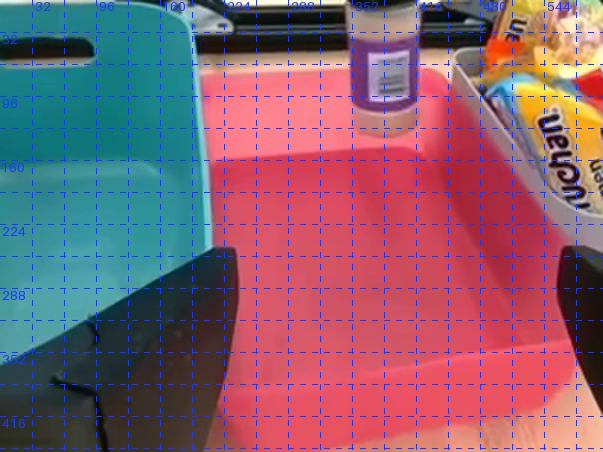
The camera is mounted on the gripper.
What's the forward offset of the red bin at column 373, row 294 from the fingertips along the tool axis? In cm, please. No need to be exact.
roughly 21 centimeters
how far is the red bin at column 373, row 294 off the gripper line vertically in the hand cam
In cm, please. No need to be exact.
14 centimeters down
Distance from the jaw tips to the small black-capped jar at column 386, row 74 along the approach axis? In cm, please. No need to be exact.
roughly 27 centimeters
